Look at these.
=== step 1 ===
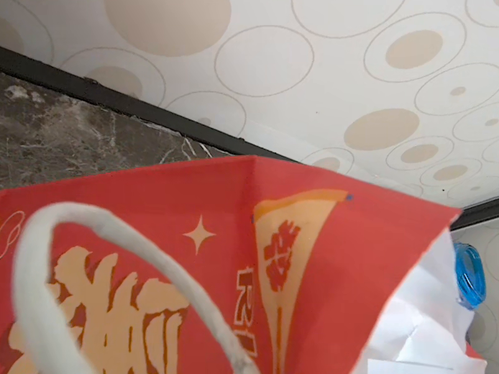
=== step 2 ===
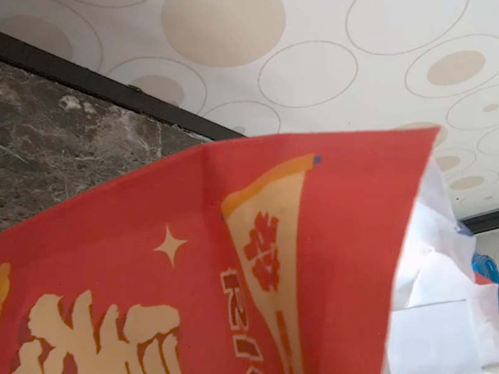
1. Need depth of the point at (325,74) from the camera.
The depth is 434 mm.
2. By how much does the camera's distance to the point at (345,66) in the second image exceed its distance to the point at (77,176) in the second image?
85 mm behind.
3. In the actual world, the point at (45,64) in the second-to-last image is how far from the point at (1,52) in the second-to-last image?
Somewhere around 37 mm.
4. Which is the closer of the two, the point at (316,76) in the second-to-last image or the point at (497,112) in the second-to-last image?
It's the point at (316,76) in the second-to-last image.
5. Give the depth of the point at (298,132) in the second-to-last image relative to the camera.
The depth is 561 mm.
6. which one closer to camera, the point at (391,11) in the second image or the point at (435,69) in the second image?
the point at (391,11) in the second image
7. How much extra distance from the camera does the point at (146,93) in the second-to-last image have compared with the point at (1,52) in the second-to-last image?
By about 83 mm.
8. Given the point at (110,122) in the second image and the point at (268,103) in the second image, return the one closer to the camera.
Looks like the point at (110,122) in the second image.
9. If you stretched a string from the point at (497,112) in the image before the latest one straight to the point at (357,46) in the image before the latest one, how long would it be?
It comes to 263 mm.
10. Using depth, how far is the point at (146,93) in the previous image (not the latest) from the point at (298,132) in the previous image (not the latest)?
Estimated: 205 mm.
